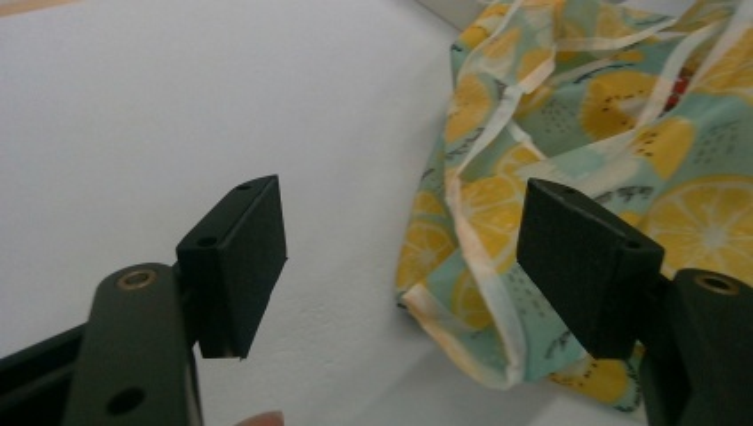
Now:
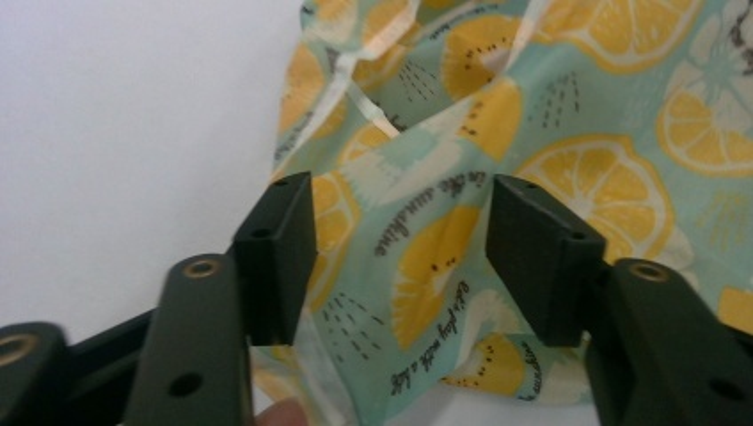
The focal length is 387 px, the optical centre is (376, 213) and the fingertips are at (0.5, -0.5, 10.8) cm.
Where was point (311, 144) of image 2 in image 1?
[483, 152]
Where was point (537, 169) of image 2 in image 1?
[677, 198]
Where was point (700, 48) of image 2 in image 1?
out of view
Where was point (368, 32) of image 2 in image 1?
[522, 72]
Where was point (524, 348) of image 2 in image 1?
[626, 363]
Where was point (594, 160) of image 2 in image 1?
[731, 199]
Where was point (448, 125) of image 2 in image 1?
[614, 148]
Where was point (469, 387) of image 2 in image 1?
[572, 388]
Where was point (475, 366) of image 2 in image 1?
[582, 368]
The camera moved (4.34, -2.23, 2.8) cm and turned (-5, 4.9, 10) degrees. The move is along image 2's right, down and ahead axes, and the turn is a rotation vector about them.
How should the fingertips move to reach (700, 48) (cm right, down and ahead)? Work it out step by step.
In image 1: out of view, so can't triangulate
Depth by eye ≈ 12.9 cm
Right of the camera = (x - centre x) × depth / focal length = (700 - 376) × 12.9 / 387 = 10.8 cm
Down from the camera = (y - centre y) × depth / focal length = (48 - 213) × 12.9 / 387 = -5.5 cm
Offset = (right, down, depth) - fingertips = (10.8, -5.5, 12.9) - (0.5, -0.5, 10.8) = (10.3, -5.0, 2.1) cm
Between the fingers? no
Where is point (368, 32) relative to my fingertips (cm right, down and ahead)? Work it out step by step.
In image 1: (522, 72)
Lens distortion: small
Without the rotation = (522, 72) rotated by (5, -4.9, -10) degrees = (461, 16)
Shift in x = 461 - 368 = 93 px
Pixels from centre = 461 - 376 = 85 px
Depth = (focal length × move right - pixels from centre × move ahead) / shift = (387 × 4.34 - 85 × 2.8) / 93 = (1679.58 - 238) / 93 = 1441.58 / 93 = 15.5 cm
Right of the camera = (x - centre x) × depth / focal length = (368 - 376) × 15.5 / 387 = -0.3 cm
Down from the camera = (y - centre y) × depth / focal length = (32 - 213) × 15.5 / 387 = -7.2 cm
Offset = (right, down, depth) - fingertips = (-0.3, -7.2, 15.5) - (0.5, -0.5, 10.8) = (-0.8, -6.7, 4.7) cm
Between the fingers? no
